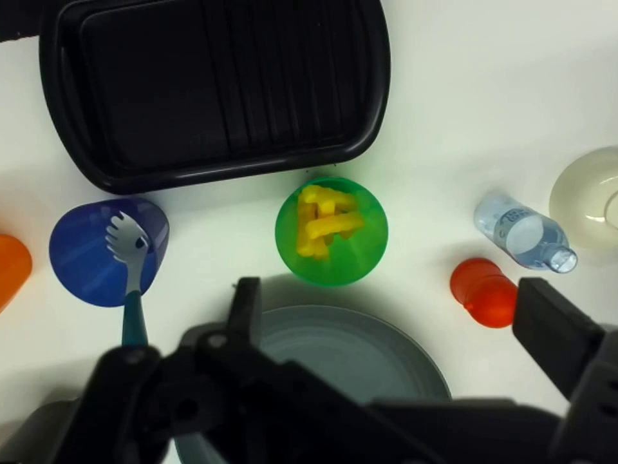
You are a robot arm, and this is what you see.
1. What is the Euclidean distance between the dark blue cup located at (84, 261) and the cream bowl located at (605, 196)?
Somewhere around 15.9 inches.
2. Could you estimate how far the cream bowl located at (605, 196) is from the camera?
I'd say 14.4 inches.
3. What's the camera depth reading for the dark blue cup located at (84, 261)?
Somewhere near 14.4 inches.
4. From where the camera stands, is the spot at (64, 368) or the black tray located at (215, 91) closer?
It looks like the black tray located at (215, 91) is nearer.
